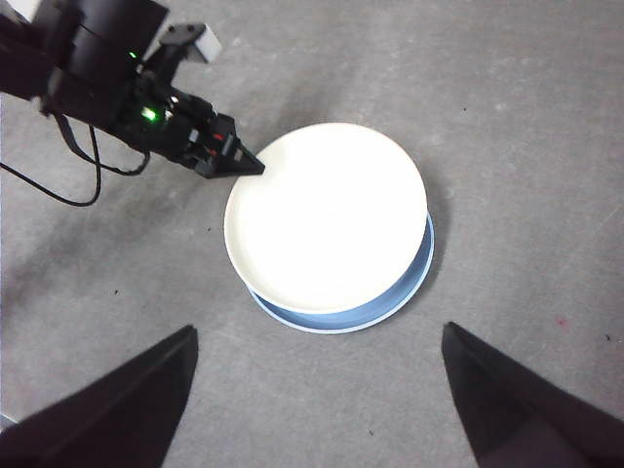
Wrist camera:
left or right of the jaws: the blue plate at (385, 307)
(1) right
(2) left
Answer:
(1) right
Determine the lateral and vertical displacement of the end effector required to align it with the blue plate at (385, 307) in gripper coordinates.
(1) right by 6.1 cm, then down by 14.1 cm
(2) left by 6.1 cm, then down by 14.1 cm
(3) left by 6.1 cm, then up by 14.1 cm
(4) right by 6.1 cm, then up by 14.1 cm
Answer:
(1) right by 6.1 cm, then down by 14.1 cm
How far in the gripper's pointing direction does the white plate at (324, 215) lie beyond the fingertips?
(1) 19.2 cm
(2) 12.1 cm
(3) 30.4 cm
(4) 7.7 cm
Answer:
(3) 30.4 cm
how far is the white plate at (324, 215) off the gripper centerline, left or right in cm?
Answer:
right by 0.4 cm
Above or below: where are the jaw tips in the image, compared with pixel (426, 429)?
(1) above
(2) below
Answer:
(1) above
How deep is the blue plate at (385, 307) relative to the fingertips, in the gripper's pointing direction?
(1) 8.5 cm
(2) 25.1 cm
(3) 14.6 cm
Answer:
(2) 25.1 cm
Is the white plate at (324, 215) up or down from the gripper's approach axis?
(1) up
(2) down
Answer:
(2) down
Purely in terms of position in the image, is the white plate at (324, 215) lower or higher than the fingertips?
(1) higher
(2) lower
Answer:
(1) higher
